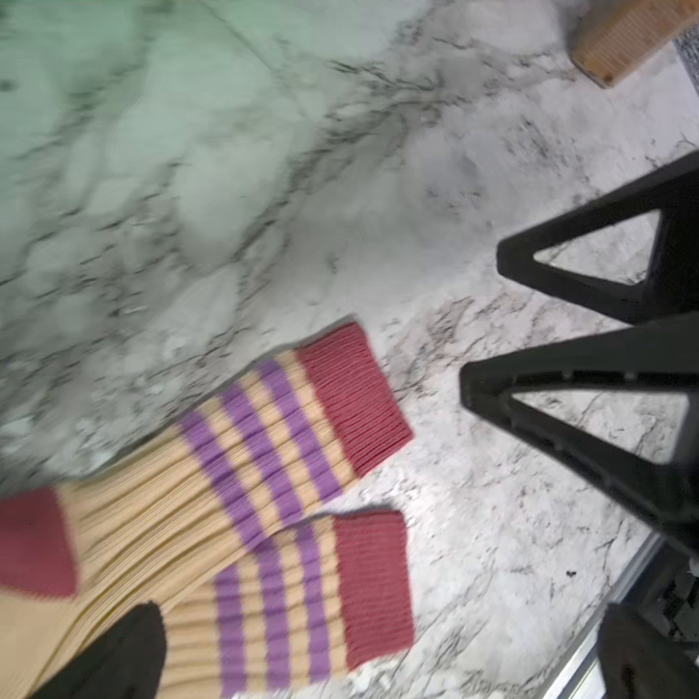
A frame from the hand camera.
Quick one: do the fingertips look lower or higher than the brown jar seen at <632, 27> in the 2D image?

lower

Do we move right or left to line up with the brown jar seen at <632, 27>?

right

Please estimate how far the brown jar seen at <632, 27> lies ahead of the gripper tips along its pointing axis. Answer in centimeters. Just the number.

29.1

